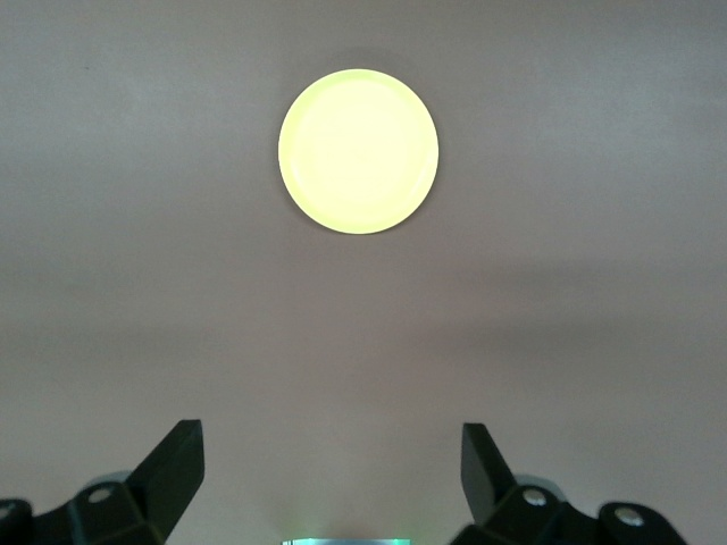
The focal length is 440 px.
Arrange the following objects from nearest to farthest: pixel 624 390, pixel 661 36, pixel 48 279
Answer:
pixel 661 36, pixel 48 279, pixel 624 390

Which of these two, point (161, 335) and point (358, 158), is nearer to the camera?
point (358, 158)

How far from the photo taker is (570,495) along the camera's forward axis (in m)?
0.63

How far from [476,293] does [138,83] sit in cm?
47.4

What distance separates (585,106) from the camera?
513 millimetres

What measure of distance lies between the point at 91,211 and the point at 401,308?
0.40 m

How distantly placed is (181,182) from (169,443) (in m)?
0.46

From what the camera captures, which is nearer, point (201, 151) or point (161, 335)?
point (201, 151)

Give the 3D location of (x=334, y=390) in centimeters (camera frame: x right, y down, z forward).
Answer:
(-4.3, 15.5, 58.7)

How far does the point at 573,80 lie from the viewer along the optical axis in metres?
0.51

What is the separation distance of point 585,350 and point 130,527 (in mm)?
596

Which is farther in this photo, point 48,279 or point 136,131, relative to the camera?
point 48,279

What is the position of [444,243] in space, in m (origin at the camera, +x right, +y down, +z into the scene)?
(0.097, -0.038, 0.546)

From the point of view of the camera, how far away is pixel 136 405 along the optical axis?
58.8 cm

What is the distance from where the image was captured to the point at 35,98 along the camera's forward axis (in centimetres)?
50.1

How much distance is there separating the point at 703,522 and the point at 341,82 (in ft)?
2.61

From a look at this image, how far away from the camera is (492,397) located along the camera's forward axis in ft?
1.95

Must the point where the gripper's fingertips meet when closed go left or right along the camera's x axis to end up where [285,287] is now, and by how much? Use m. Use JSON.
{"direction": "left", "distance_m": 0.091}

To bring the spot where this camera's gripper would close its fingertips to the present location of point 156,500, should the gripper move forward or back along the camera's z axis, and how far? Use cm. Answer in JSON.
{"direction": "back", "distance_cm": 4.7}

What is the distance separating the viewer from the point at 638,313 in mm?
570

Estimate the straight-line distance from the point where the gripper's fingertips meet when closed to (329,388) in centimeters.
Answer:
43.5

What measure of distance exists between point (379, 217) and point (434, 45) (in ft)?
0.67

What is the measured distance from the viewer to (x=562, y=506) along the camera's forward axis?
102mm

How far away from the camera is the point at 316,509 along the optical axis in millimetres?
629

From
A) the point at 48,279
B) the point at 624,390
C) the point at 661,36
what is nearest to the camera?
the point at 661,36

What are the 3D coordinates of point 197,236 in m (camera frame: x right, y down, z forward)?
(-0.208, -0.046, 0.539)

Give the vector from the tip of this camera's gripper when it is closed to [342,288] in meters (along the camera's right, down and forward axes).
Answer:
(-0.019, -0.041, 0.393)
